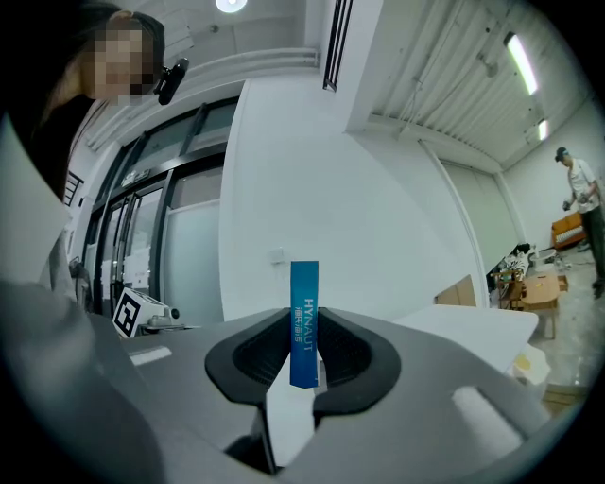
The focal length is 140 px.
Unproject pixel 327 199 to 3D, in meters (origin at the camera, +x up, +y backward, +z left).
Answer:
(0.290, -1.028, -0.179)

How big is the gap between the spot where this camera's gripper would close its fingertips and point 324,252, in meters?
0.815

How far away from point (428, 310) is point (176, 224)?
7.353 feet

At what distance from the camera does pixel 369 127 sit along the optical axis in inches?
50.88

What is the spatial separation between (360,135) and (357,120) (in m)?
0.192

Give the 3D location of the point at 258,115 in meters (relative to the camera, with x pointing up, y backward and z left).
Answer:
(1.456, -1.337, 0.528)

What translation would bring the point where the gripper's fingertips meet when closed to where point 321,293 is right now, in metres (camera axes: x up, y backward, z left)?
(-0.275, -0.722, -0.119)

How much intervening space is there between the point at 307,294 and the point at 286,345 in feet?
0.149

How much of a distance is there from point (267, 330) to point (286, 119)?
6.171 ft

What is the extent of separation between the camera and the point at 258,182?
3.391 ft

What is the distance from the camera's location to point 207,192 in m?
1.386

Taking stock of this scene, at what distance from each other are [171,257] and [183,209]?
1.778 ft

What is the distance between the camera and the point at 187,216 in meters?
1.274

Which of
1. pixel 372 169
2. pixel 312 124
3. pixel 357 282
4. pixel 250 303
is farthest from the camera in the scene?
pixel 312 124

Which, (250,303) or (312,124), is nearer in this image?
(250,303)

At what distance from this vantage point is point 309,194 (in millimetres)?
1031

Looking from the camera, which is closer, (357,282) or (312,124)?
(357,282)

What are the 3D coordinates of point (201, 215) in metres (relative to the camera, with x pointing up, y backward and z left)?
(0.248, -1.281, 1.042)

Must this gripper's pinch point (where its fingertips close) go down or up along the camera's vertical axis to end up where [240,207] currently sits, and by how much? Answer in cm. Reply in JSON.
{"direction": "up", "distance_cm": 27.9}

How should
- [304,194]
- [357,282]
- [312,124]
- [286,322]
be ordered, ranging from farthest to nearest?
[312,124]
[304,194]
[357,282]
[286,322]

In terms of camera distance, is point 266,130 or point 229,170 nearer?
point 229,170

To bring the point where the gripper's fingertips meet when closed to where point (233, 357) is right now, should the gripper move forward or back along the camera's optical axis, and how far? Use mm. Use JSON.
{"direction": "back", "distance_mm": 57}

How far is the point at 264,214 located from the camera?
0.958 m

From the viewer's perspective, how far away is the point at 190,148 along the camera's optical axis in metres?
1.655

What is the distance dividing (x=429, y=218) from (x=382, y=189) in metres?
0.550

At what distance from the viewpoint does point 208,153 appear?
4.665 feet

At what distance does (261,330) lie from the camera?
70 mm
